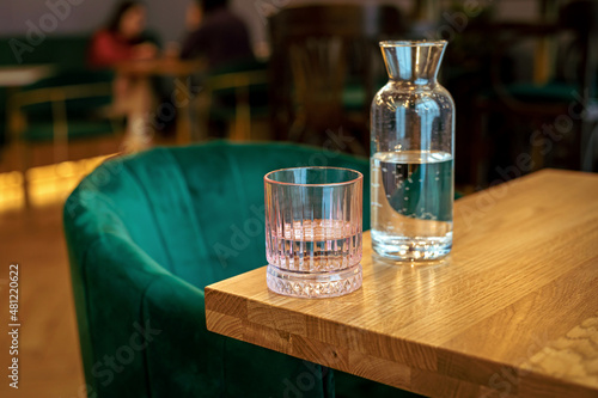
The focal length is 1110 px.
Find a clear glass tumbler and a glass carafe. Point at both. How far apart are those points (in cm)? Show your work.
Clear glass tumbler: at (313, 231), depth ≈ 100.9 cm
Glass carafe: at (412, 155), depth ≈ 110.8 cm
Gap across the image ≈ 12.3 cm
Depth gap = 110.8 − 100.9 = 9.9 cm
Distance = √(gap across the image² + depth gap²) = √(12.3² + 9.9²) = 15.8 cm
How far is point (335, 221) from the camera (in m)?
1.013
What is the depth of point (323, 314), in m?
0.965
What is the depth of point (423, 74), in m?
1.099
